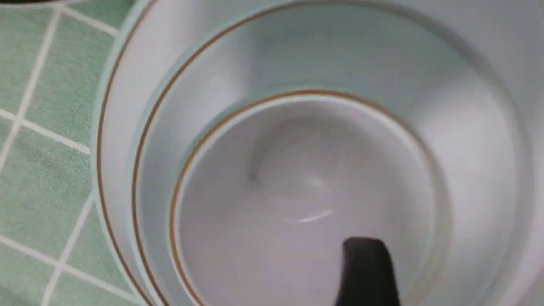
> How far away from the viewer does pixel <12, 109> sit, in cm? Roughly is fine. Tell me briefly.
25 cm or so.
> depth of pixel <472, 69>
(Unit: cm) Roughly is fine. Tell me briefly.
22 cm from the camera.
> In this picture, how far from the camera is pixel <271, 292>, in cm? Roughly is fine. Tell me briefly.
Maybe 24 cm.
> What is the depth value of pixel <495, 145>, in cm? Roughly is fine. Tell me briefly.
23 cm, roughly.
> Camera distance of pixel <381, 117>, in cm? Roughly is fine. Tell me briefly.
Maybe 23 cm.
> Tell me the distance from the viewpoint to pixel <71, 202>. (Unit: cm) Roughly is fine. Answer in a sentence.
That's 25 cm.
